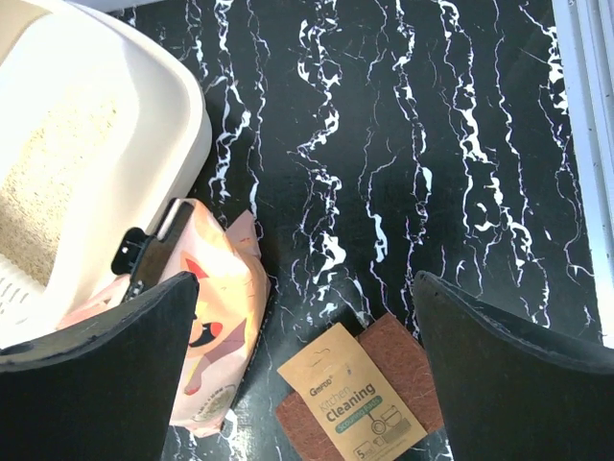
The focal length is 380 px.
Judging by depth only, is the point at (x=72, y=349) nearer to the viewer than the point at (x=276, y=412)? Yep.
Who's closer to the camera, the point at (x=148, y=243) or the brown pad packet seen at (x=350, y=399)? The point at (x=148, y=243) is closest.
Camera distance of the point at (x=25, y=365) in metres? Looks like 0.064 m.
Which of the two, the point at (x=275, y=287) or the point at (x=94, y=236), is further from the camera? The point at (x=275, y=287) is further.
what depth is the point at (x=200, y=423) at
Use metres. It's about 0.372 m away.
